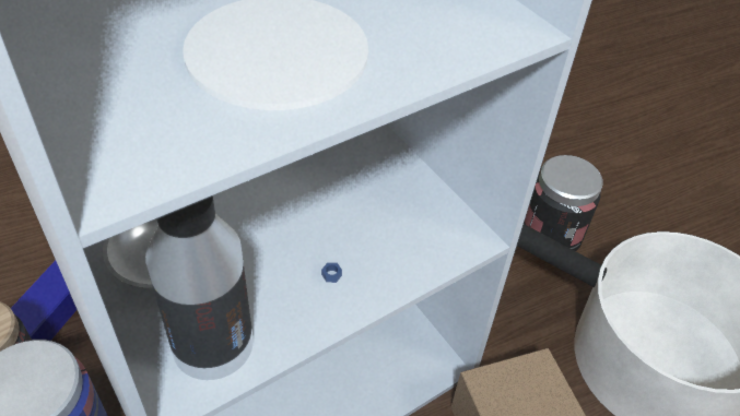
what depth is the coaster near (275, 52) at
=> 0.371 meters
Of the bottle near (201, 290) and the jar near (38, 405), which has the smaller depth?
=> the bottle
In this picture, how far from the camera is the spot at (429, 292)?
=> 0.509 meters
